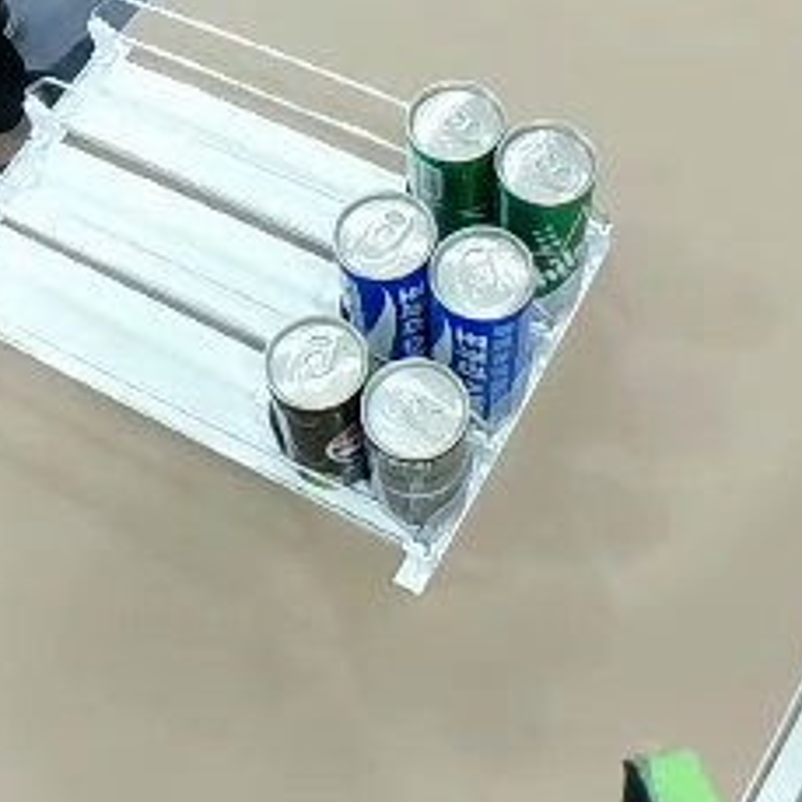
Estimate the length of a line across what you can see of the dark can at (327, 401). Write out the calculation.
Physical size ≈ 4.2 cm
Endpoints: (271, 401), (358, 401)
Size in the image = 358 - 271 = 87 px
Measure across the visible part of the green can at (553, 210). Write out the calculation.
Physical size ≈ 4.6 cm
Endpoints: (499, 210), (590, 210)
Size in the image = 590 - 499 = 91 px
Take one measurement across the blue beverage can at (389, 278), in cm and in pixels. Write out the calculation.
Physical size ≈ 4.3 cm
Endpoints: (341, 278), (429, 278)
Size in the image = 429 - 341 = 88 px
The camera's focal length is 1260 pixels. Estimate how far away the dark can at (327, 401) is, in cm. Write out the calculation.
Depth = focal length × physical size / size in the image = 1260 × 4.2 / 87 = 60.8 cm
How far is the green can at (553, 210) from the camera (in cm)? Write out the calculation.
Depth = focal length × physical size / size in the image = 1260 × 4.6 / 91 = 63.7 cm
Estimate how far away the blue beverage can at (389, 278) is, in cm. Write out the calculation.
Depth = focal length × physical size / size in the image = 1260 × 4.3 / 88 = 61.6 cm
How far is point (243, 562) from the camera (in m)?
0.70
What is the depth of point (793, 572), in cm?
66.3
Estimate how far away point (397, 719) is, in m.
0.66
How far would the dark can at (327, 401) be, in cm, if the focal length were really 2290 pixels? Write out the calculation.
Depth = focal length × physical size / size in the image = 2290 × 4.2 / 87 = 110.6 cm
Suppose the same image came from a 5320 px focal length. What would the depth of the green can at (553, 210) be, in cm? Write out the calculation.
Depth = focal length × physical size / size in the image = 5320 × 4.6 / 91 = 268.9 cm
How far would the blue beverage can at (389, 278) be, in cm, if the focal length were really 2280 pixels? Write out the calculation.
Depth = focal length × physical size / size in the image = 2280 × 4.3 / 88 = 111.4 cm
